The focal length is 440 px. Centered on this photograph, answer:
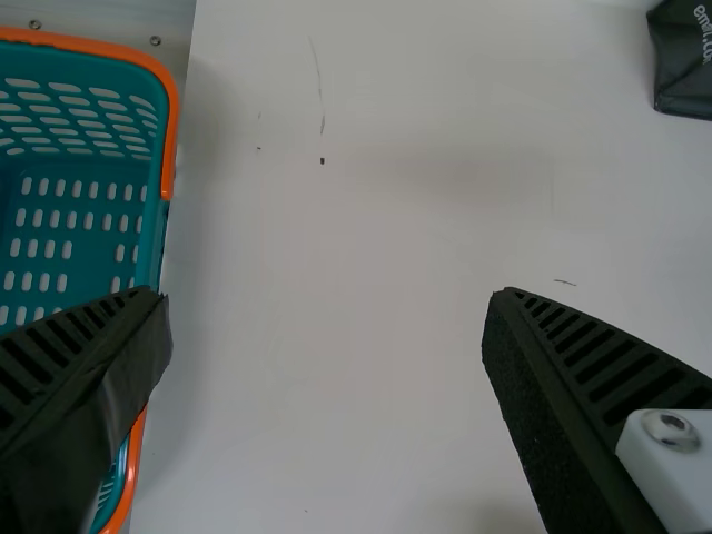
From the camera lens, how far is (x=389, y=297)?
1.276 feet

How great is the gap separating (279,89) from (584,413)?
40.3 cm

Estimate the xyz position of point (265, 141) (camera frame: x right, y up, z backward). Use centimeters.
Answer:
(-8.3, 10.9, -39.9)

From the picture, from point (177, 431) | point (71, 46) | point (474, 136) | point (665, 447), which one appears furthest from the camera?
point (474, 136)

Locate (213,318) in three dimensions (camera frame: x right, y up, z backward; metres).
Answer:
(-0.120, -0.049, -0.363)

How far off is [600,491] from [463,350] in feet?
1.111

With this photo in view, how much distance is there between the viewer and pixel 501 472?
0.375 m

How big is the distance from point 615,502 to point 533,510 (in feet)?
1.255

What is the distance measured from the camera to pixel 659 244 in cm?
44.3

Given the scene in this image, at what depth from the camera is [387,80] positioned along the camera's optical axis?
0.430m

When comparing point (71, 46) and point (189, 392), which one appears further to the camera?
point (189, 392)

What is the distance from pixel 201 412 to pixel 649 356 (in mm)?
338

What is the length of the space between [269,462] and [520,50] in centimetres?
47.2

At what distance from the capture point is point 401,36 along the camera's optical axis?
1.450ft

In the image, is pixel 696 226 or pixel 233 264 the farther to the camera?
pixel 696 226

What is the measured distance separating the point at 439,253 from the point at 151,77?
27.3 cm

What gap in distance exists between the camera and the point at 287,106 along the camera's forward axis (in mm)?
409

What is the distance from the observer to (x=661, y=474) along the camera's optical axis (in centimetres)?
5.8

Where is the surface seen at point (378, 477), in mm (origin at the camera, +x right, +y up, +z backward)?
(19, -181, -359)

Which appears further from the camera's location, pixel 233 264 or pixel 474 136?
pixel 474 136

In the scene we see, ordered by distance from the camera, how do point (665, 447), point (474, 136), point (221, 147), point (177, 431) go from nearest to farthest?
point (665, 447) < point (177, 431) < point (221, 147) < point (474, 136)

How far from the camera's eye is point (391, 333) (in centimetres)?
38.3

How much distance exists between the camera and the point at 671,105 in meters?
0.463
